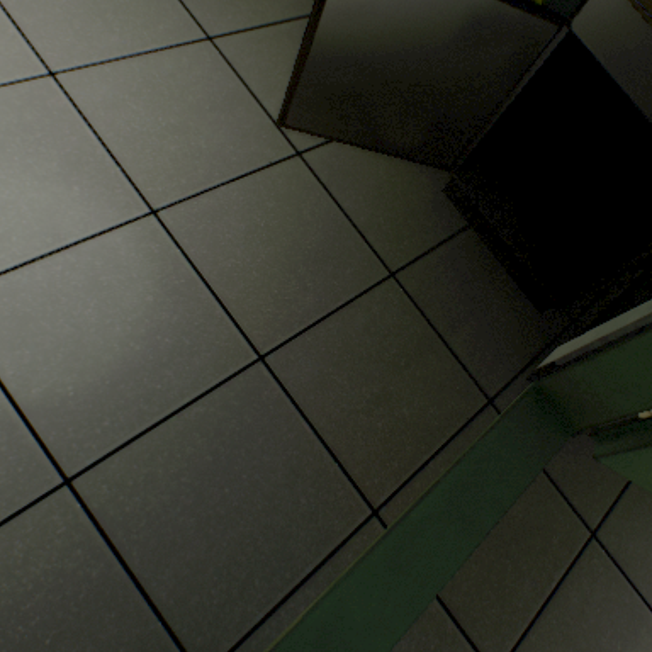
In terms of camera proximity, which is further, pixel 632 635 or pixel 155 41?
pixel 155 41

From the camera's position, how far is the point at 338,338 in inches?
62.1

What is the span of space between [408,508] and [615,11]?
1.31 metres

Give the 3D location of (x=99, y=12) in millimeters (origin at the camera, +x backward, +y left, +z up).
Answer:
(-1751, 685, 971)

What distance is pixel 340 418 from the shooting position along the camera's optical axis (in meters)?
1.50

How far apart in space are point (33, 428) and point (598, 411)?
145 centimetres

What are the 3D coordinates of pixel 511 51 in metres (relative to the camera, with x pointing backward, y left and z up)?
(-1.33, -0.49, 0.72)

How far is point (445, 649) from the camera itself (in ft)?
4.45

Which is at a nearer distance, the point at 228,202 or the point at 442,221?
the point at 228,202

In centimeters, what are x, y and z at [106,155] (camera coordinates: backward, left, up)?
(-158, 59, 48)

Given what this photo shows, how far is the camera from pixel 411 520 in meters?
1.42

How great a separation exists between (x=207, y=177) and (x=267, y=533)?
100 centimetres

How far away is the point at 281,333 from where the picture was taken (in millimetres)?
1536

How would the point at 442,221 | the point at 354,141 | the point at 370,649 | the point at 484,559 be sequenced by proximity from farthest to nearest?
the point at 442,221 > the point at 354,141 > the point at 484,559 > the point at 370,649

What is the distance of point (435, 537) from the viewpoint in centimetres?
142

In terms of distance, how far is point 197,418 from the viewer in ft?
4.59

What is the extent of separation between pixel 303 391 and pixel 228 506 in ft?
1.09

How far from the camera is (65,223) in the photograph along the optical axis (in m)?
1.48

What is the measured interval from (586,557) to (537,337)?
692 mm

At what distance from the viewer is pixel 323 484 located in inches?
55.9

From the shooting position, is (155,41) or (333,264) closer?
(333,264)

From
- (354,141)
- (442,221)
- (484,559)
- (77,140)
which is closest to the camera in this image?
(484,559)

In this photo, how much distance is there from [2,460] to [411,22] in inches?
53.1
